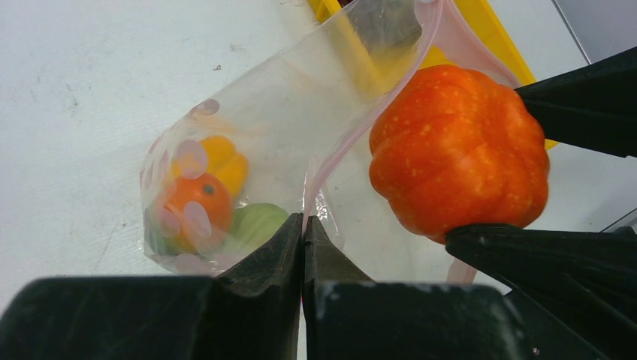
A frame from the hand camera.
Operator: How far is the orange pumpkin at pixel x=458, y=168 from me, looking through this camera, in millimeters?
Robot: I'd say 116 mm.
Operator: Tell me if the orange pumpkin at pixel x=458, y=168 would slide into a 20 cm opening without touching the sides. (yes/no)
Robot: Yes
